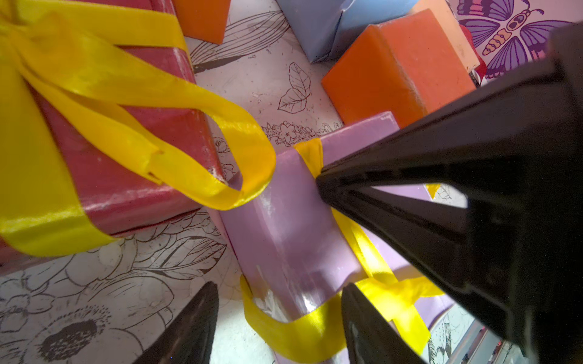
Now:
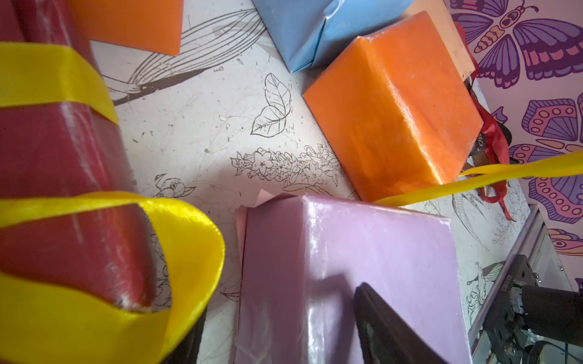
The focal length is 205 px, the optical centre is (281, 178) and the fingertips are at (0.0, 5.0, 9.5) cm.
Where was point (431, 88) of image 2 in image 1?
[434, 70]
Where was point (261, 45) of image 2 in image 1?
[286, 40]
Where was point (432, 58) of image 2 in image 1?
[435, 47]
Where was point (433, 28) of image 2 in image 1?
[436, 22]
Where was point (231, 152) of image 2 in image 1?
[262, 122]
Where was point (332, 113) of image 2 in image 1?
[347, 93]
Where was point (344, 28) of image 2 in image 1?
[357, 21]
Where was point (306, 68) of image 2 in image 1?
[323, 59]
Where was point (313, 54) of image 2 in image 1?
[330, 45]
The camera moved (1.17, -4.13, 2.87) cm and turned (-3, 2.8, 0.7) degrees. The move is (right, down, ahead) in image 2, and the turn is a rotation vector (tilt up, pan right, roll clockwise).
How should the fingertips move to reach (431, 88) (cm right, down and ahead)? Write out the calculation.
Match in image 1: (434, 70)
Lens distortion: small
With the camera's turn undone = (434, 70) rotated by (3, -2.8, -0.7) degrees = (422, 58)
Shift in y = 58 - 88 = -30 px
Pixels from centre = 58 - 178 = -120 px
Depth = (focal length × move down - pixels from centre × move ahead) / shift = (205 × (-4.13) - (-120) × 2.87) / (-30) = (-846.65 - (-344.4)) / (-30) = -502.25 / (-30) = 16.7 cm
Right of the camera ≈ 12.3 cm
Down from the camera ≈ -7.0 cm
Offset = (right, down, depth) - fingertips = (12.3, -7.0, 16.7) - (0.0, 5.0, 9.5) = (12.3, -12.0, 7.2) cm
Between the fingers? no
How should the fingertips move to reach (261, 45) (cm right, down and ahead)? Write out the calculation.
Match in image 1: (286, 40)
Lens distortion: small
With the camera's turn undone = (286, 40) rotated by (3, -2.8, -0.7) degrees = (274, 24)
Shift in y = 24 - 45 = -21 px
Pixels from centre = 24 - 178 = -154 px
Depth = (focal length × move down - pixels from centre × move ahead) / shift = (205 × (-4.13) - (-154) × 2.87) / (-21) = (-846.65 - (-441.98)) / (-21) = -404.67 / (-21) = 19.3 cm
Right of the camera ≈ -1.9 cm
Down from the camera ≈ -11.8 cm
Offset = (right, down, depth) - fingertips = (-1.9, -11.8, 19.3) - (0.0, 5.0, 9.5) = (-1.9, -16.8, 9.8) cm
Between the fingers? no
